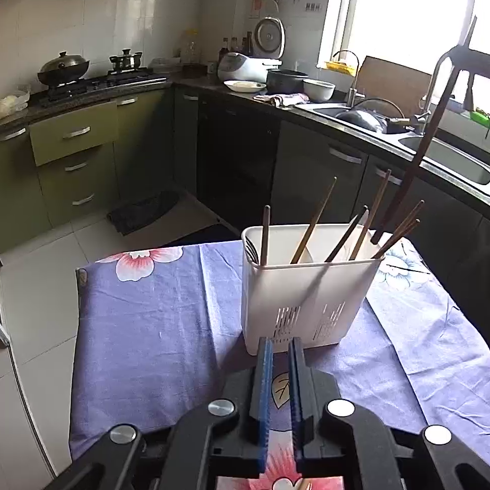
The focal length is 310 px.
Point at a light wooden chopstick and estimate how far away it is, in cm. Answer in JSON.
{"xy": [265, 242], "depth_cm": 24.9}
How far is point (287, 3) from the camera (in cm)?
133.7
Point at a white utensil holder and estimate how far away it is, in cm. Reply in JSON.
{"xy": [310, 299], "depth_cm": 32.8}
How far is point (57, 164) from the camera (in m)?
1.271
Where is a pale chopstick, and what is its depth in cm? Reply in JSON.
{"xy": [302, 489], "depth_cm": 26.8}
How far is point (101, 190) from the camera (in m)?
1.595
